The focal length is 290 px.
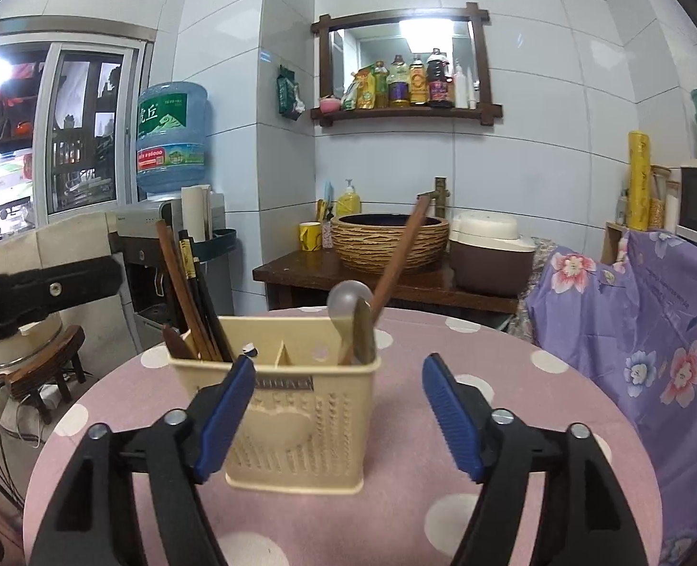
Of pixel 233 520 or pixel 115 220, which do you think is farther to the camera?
pixel 115 220

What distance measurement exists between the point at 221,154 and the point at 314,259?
20.22 inches

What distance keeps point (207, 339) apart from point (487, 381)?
1.194ft

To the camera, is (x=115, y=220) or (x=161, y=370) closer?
(x=161, y=370)

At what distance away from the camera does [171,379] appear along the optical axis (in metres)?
0.37

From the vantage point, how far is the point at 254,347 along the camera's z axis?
0.773ft

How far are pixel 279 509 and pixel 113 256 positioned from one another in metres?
1.08

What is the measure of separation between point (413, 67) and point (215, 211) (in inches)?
35.93

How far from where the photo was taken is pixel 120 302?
0.88 m

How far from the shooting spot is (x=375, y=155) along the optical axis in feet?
3.67

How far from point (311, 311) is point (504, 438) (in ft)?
1.81

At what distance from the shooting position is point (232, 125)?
2.793 ft

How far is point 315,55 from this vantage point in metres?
1.04

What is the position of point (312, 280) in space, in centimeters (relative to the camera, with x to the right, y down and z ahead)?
(-10.3, -0.6, 85.0)

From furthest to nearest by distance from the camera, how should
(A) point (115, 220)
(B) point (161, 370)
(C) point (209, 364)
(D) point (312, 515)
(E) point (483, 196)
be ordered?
(E) point (483, 196), (A) point (115, 220), (B) point (161, 370), (D) point (312, 515), (C) point (209, 364)

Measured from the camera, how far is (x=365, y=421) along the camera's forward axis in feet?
0.62

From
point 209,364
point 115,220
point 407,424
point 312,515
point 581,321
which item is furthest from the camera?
point 115,220

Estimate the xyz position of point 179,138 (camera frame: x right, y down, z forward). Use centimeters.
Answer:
(-53.4, -46.4, 74.0)

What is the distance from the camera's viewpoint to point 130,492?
0.05 m

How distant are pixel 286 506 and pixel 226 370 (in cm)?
15.3

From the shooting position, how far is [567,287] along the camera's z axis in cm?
57.9

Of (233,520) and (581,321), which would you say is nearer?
(233,520)

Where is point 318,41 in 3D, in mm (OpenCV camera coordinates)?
(-127, -1098, 997)
